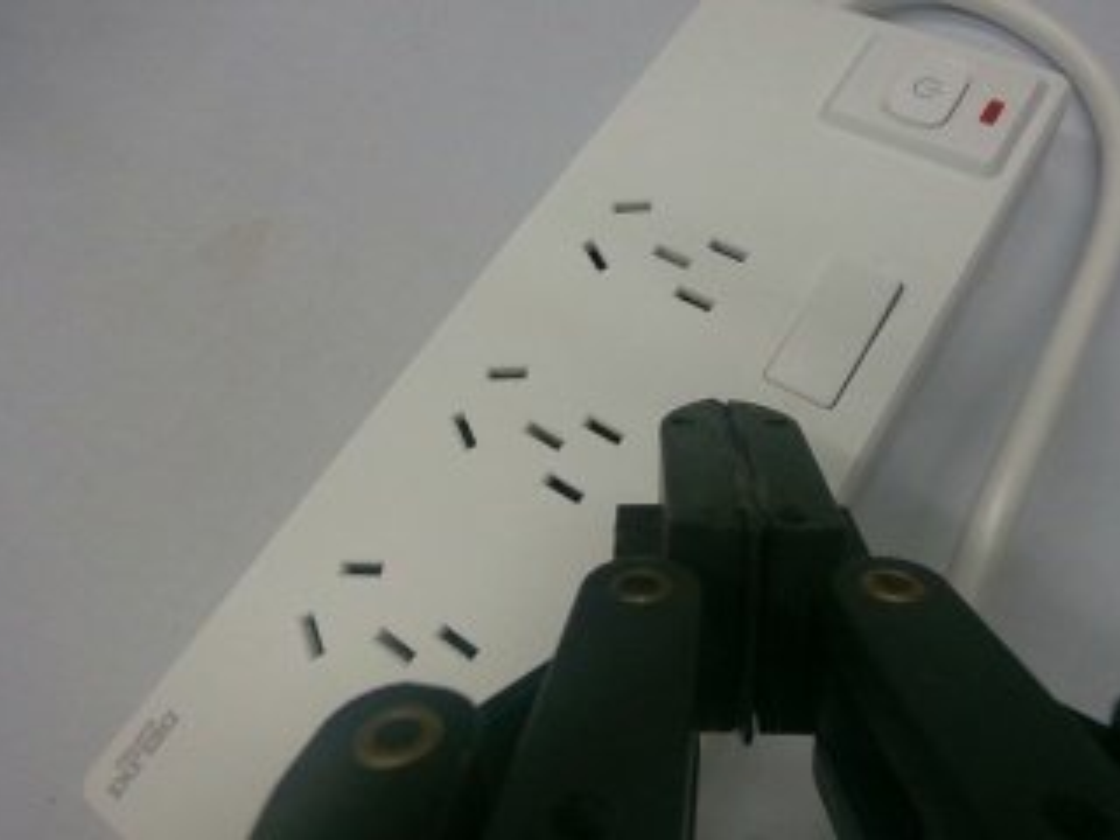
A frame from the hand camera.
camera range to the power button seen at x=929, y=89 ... 0.156 metres.
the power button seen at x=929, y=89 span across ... 0.013 metres.
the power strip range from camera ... 0.150 metres.
